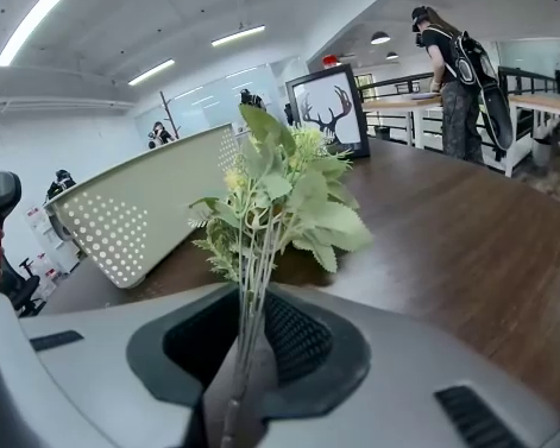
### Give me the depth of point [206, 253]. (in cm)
22.2 cm.

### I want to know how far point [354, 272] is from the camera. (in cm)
15.0 cm.

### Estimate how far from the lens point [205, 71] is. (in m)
3.456 m.

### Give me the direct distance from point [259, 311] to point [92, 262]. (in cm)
43.4 cm.

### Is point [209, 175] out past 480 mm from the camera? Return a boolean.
False

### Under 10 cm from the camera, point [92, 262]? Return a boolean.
False

